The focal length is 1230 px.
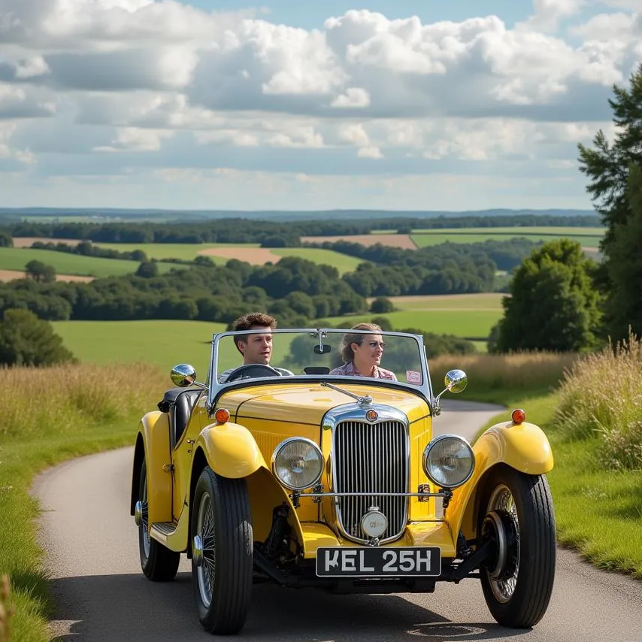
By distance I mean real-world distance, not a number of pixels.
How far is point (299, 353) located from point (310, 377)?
67 centimetres

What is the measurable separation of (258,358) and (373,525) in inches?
92.2

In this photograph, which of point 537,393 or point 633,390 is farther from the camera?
point 537,393

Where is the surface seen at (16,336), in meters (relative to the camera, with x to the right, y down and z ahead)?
(-19.51, 0.99, 78.87)

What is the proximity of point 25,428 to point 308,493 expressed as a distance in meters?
19.1

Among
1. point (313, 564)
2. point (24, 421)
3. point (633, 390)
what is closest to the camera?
point (313, 564)

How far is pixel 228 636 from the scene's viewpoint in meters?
7.52

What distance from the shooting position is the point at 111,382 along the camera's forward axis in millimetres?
30429

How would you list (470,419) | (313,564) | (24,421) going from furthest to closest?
1. (470,419)
2. (24,421)
3. (313,564)

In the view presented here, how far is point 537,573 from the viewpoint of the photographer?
7.48 metres

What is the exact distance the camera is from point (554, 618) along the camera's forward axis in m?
8.13

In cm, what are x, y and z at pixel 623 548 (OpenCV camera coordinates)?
(257, 193, 1038)

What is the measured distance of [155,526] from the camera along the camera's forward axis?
9.55 metres

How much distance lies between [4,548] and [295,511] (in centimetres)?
354

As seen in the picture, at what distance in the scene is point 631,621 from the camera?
26.3 feet

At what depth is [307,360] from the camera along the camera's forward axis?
9.60 meters

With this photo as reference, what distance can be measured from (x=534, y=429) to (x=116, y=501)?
836 centimetres

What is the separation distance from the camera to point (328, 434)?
785cm

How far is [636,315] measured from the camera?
45951 millimetres

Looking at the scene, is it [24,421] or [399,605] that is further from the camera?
[24,421]

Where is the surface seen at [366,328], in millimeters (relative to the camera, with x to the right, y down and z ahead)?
(359, 56, 9661)

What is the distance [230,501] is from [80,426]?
2100cm

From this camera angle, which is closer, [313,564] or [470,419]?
[313,564]
